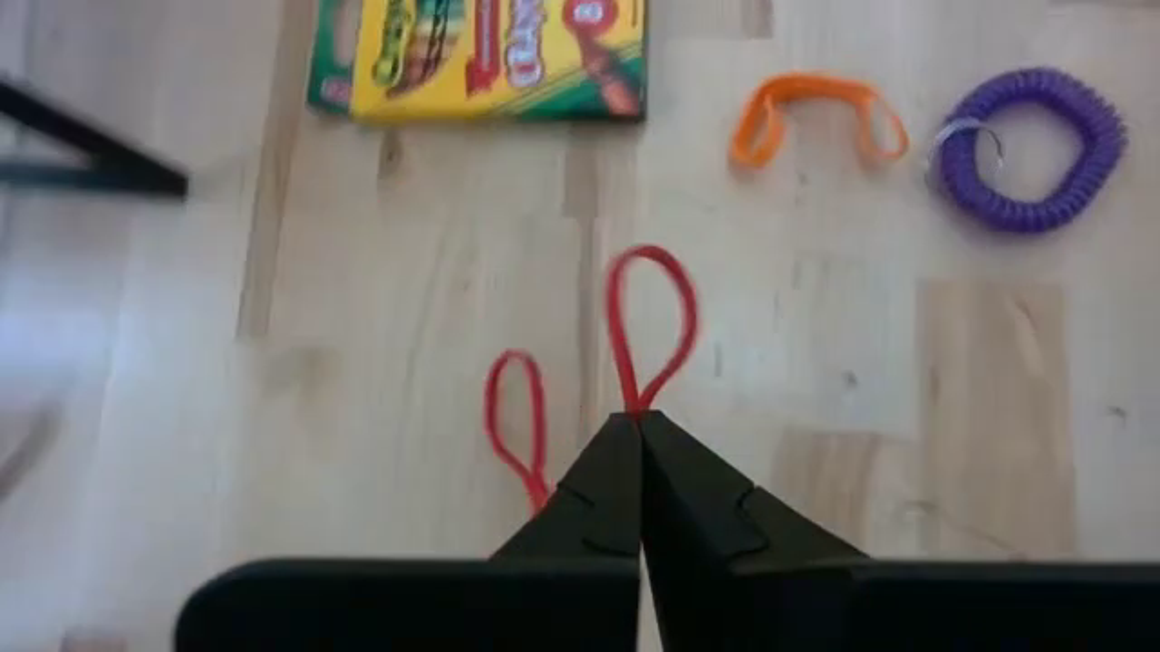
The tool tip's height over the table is 3 in.
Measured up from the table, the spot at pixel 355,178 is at 0 in.
